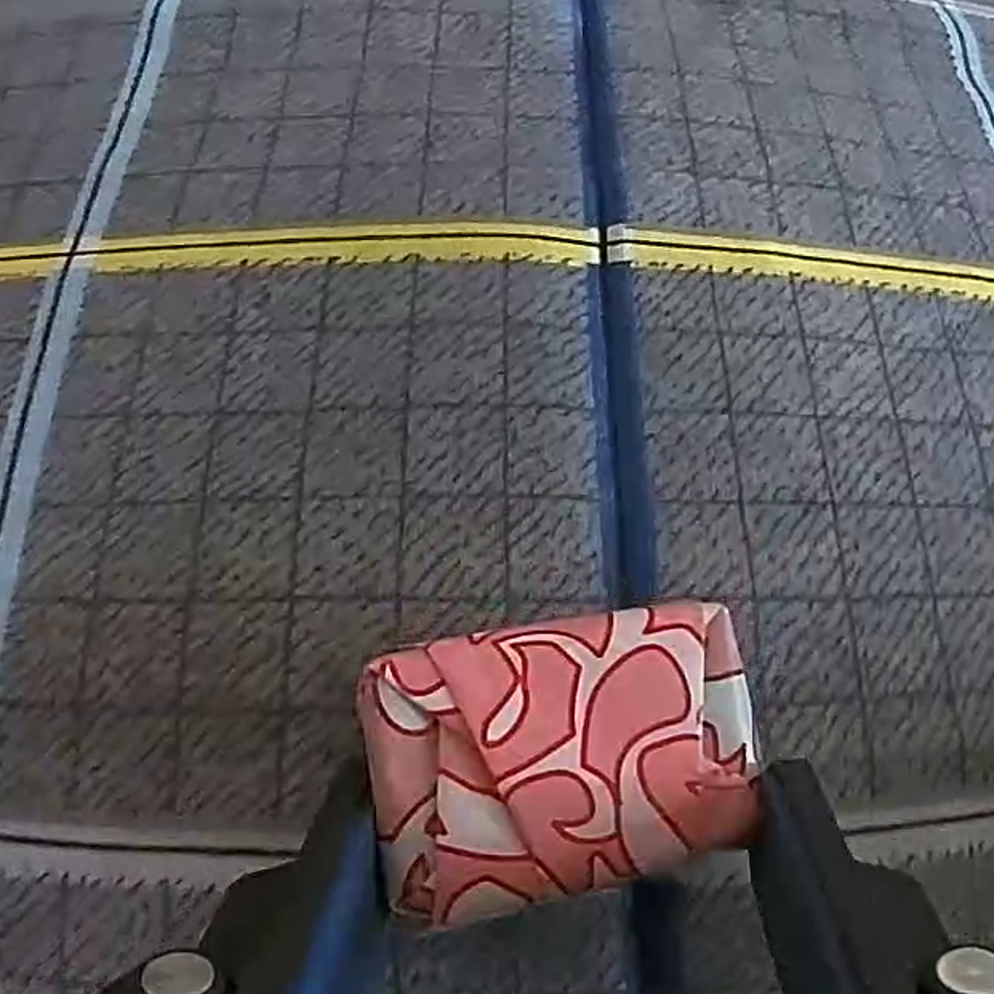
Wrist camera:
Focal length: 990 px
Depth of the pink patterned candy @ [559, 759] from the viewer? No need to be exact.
about 0.11 meters
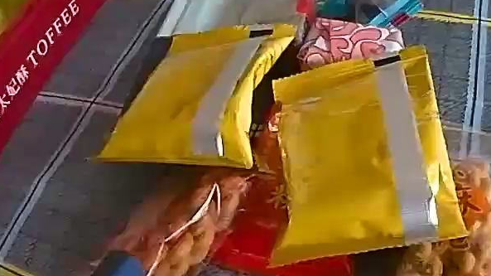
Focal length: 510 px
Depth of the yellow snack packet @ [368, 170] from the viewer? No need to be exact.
about 0.19 meters
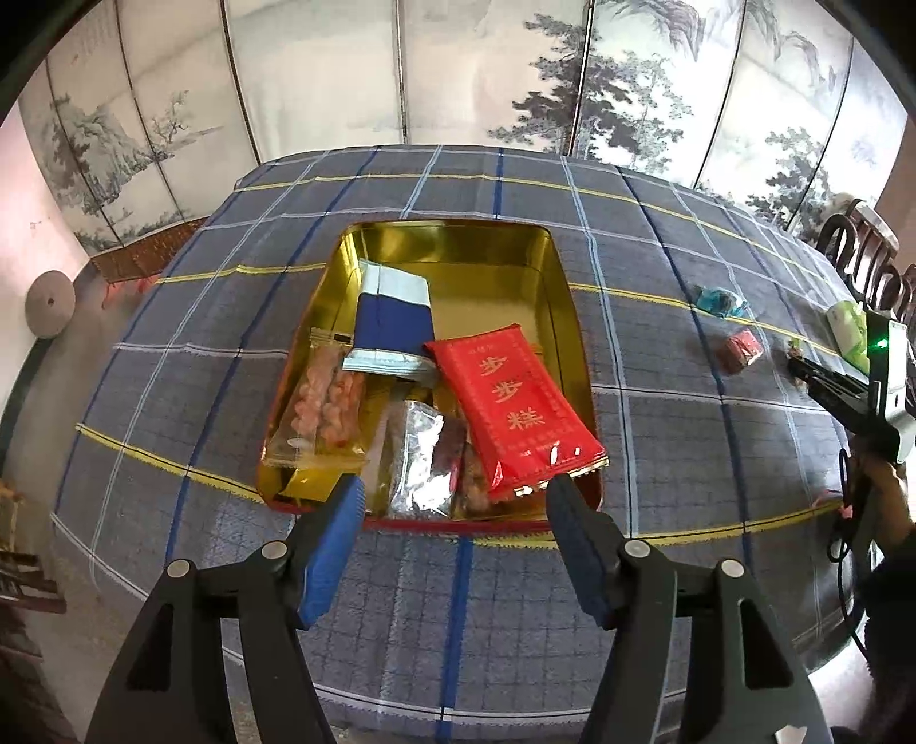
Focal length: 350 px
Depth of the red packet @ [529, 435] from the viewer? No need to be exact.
about 0.16 meters
